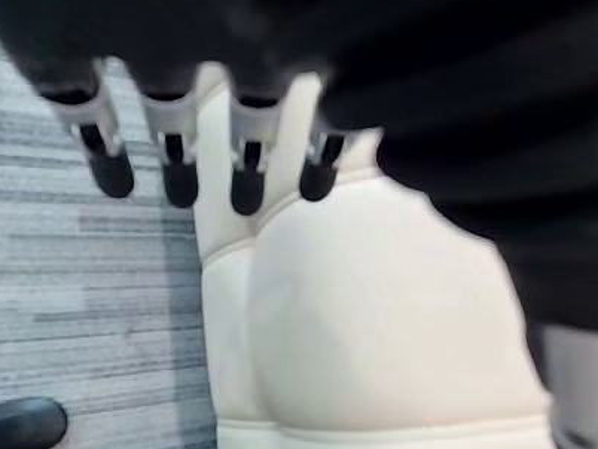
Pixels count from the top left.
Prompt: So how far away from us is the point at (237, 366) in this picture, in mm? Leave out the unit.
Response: 392

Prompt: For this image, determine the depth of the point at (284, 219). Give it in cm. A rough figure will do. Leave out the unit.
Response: 34

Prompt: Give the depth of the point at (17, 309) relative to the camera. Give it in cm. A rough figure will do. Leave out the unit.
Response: 50

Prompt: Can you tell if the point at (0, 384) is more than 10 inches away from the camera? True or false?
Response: true

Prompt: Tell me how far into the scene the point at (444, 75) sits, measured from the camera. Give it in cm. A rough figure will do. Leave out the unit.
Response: 7

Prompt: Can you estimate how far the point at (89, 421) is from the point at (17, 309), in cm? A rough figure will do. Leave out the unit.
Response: 16

